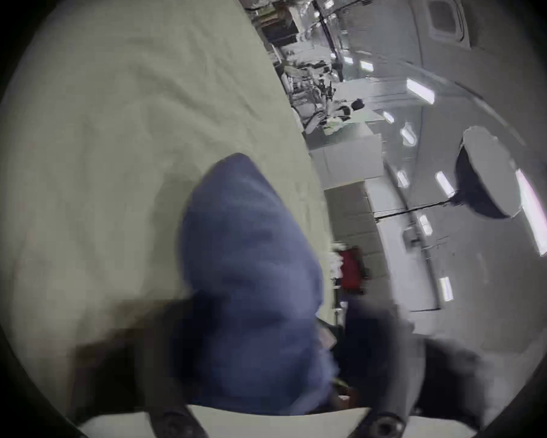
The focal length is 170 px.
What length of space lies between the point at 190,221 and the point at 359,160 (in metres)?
3.701

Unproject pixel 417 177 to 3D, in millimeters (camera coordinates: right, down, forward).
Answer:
(6911, -2042, 6282)

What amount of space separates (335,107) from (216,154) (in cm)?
308.6

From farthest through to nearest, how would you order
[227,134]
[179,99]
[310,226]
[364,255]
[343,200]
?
[343,200] > [364,255] > [310,226] > [227,134] > [179,99]

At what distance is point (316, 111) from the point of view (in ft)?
8.553

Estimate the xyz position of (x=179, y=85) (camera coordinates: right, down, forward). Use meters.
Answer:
(-0.082, -0.115, 0.106)

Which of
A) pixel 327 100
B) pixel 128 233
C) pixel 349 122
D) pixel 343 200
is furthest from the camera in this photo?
pixel 349 122

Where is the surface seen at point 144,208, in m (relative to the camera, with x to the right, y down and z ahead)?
(-0.069, -0.006, 0.077)

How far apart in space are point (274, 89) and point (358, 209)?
101.7 cm

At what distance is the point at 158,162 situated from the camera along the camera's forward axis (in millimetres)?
89

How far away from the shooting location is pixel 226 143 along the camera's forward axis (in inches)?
6.58

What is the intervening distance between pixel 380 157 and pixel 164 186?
3843 mm

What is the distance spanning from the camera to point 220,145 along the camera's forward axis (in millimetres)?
156

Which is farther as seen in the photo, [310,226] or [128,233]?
[310,226]

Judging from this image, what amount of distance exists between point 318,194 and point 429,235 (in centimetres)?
726.2

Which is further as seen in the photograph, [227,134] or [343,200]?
[343,200]

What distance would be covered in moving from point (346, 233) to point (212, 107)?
1.165 m

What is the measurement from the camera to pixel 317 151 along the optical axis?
10.244 ft

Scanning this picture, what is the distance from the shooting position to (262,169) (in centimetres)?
24.5

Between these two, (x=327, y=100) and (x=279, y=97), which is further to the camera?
(x=327, y=100)

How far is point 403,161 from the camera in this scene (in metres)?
6.719

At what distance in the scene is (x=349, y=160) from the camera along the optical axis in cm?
315.1

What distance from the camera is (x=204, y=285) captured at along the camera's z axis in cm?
9.4
